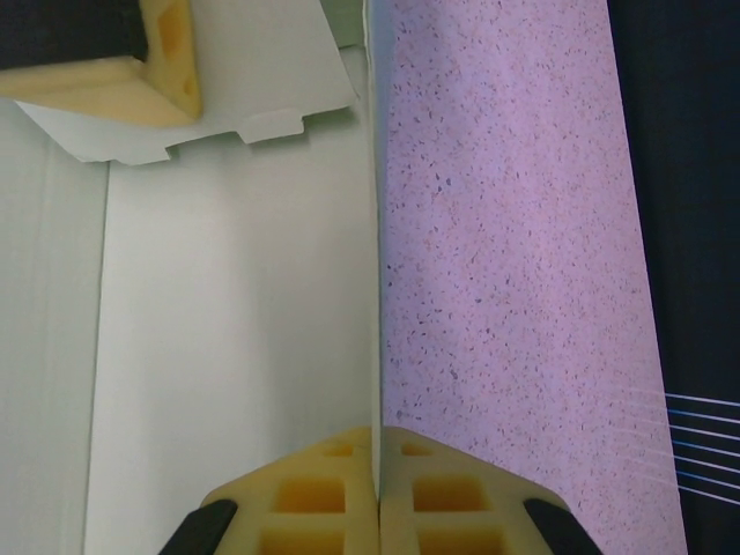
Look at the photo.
Looking at the point at (x=464, y=305) and the point at (x=365, y=229), the one further back is the point at (x=464, y=305).
The camera's distance to the point at (x=533, y=34) comes out to thirty-one centimetres.
Along the camera's viewing axis, the point at (x=22, y=390) is thirteen centimetres out.
